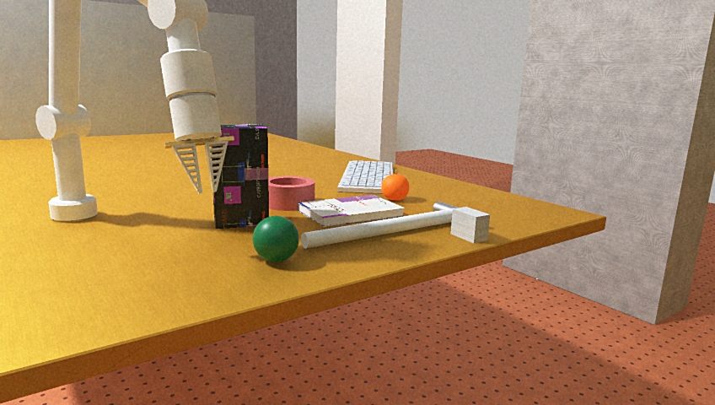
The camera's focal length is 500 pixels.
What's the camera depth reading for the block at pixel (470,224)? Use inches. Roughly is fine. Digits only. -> 33
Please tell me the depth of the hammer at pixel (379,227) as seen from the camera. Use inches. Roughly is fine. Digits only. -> 33
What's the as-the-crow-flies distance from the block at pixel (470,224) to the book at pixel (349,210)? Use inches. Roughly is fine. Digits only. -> 9
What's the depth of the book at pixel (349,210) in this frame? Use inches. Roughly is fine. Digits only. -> 38
